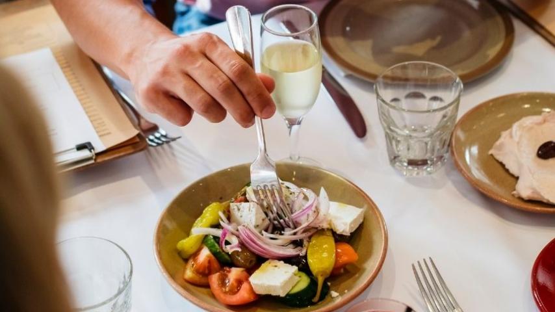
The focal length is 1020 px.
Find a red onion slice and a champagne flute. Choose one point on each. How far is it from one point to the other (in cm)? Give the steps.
Red onion slice: pixel (264, 246), depth ≈ 83.4 cm
Champagne flute: pixel (292, 65), depth ≈ 91.4 cm
Offset across the image ≈ 15.7 cm
Depth offset = 91.4 - 83.4 = 8.0 cm
Straight-line distance = √(offset across the image² + depth offset²) = √(15.7² + 8.0²) = 17.6 cm
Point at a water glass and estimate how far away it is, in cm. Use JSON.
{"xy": [418, 114], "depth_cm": 93.9}
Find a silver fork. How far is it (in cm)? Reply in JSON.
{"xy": [262, 161], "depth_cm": 88.2}
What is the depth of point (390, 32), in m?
1.118
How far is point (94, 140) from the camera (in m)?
0.969
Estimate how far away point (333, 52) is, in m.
1.080
